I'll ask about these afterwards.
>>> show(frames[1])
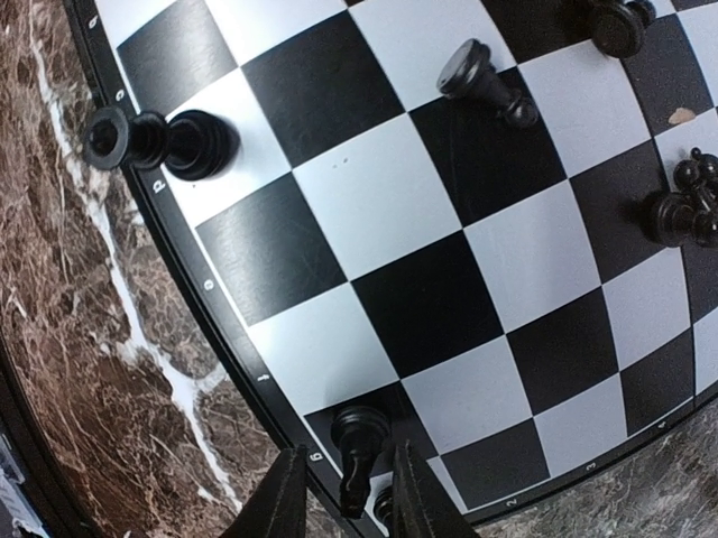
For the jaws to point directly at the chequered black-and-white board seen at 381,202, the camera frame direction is up.
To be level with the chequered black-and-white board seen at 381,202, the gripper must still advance 1.1 inches.
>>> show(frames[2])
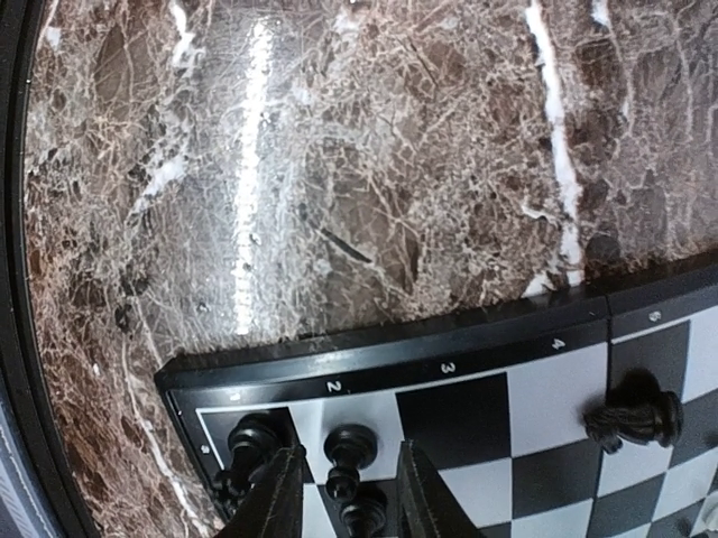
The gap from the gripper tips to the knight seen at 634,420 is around 3.3 inches.
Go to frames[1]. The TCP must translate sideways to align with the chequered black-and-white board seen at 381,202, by 0.3 inches right.
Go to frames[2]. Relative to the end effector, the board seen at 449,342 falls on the right.
